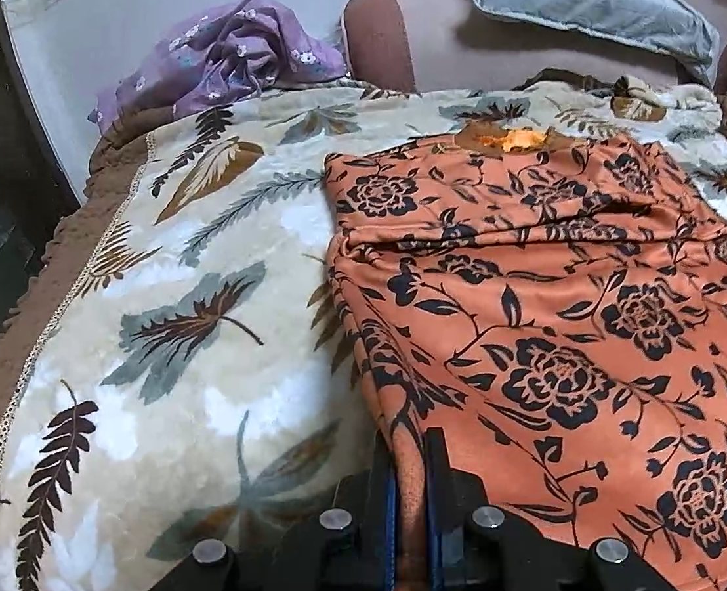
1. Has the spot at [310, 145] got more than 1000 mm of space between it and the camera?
no
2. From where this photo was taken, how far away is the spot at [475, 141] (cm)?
approx. 47.4 cm
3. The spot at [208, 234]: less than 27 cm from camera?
no
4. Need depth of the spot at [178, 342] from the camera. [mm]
approx. 294 mm
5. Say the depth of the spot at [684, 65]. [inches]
approx. 22.9 in
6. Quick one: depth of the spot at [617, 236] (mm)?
approx. 328 mm
